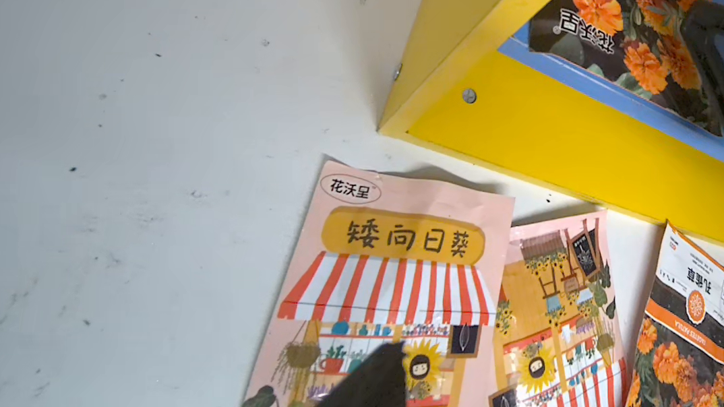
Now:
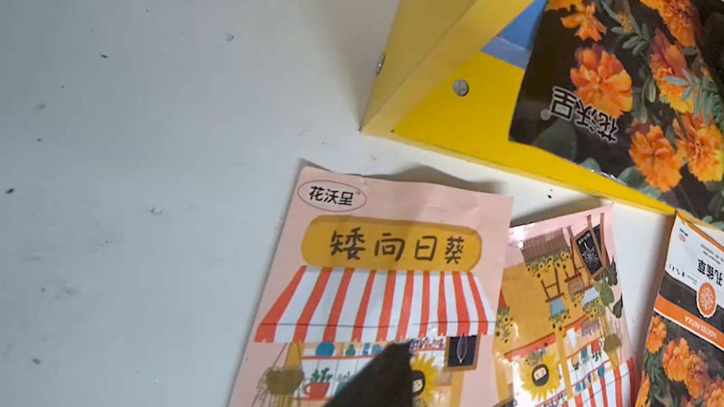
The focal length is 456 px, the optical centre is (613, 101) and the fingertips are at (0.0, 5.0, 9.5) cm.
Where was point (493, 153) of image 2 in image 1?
[497, 156]
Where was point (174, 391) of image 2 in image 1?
[204, 359]
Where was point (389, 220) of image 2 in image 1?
[402, 213]
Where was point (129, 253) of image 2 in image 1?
[171, 230]
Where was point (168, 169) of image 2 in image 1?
[207, 157]
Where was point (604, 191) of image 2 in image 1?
[599, 198]
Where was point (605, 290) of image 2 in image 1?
[599, 291]
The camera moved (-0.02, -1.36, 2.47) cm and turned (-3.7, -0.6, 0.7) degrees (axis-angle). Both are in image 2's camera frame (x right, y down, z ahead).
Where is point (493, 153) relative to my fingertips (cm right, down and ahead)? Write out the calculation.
Same point in image 1: (497, 156)
Lens distortion: small
Without the rotation = (497, 156) rotated by (3.7, 0.6, -0.7) degrees = (503, 128)
Shift in y = 128 - 153 = -25 px
Pixels from centre = 128 - 101 = 27 px
Depth = (focal length * move down - pixels from centre * move ahead) / shift = (456 * (-1.36) - 27 * 2.47) / (-25) = (-620.16 - 66.69) / (-25) = -686.85 / (-25) = 27.5 cm
Right of the camera ≈ -7.3 cm
Down from the camera ≈ 2.9 cm
Offset = (right, down, depth) - fingertips = (-7.3, 2.9, 27.5) - (0.0, 5.0, 9.5) = (-7.3, -2.1, 18.0) cm
Between the fingers? no
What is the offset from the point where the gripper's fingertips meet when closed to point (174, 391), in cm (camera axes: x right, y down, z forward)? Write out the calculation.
Same point in image 1: (204, 359)
Lens distortion: small
Without the rotation = (204, 359) rotated by (3.7, 0.6, -0.7) degrees = (229, 324)
Shift in y = 324 - 391 = -67 px
Pixels from centre = 324 - 101 = 223 px
Depth = (focal length * move down - pixels from centre * move ahead) / shift = (456 * (-1.36) - 223 * 2.47) / (-67) = (-620.16 - 550.81) / (-67) = -1170.97 / (-67) = 17.5 cm
Right of the camera ≈ -16.9 cm
Down from the camera ≈ 10.5 cm
Offset = (right, down, depth) - fingertips = (-16.9, 10.5, 17.5) - (0.0, 5.0, 9.5) = (-16.9, 5.5, 8.0) cm
Between the fingers? no
